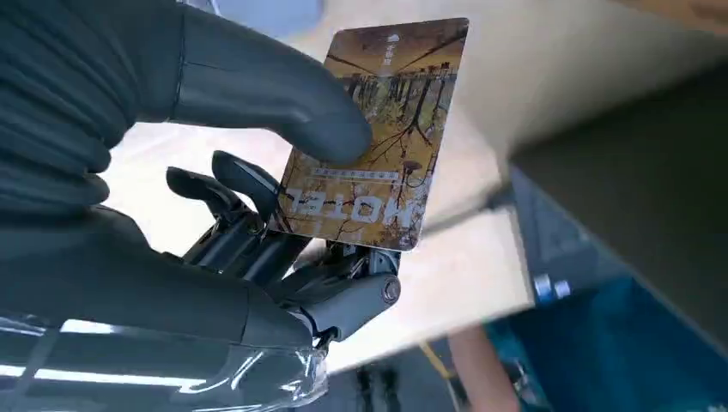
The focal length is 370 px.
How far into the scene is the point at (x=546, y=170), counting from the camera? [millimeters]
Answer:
280 mm
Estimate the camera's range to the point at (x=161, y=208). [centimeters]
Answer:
29.6 cm
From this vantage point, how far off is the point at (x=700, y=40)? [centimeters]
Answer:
27.0 cm
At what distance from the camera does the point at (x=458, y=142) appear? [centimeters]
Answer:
30.3 cm
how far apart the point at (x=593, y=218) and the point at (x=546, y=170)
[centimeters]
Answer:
6.6 cm
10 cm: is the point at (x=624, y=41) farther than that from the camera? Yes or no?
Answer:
yes
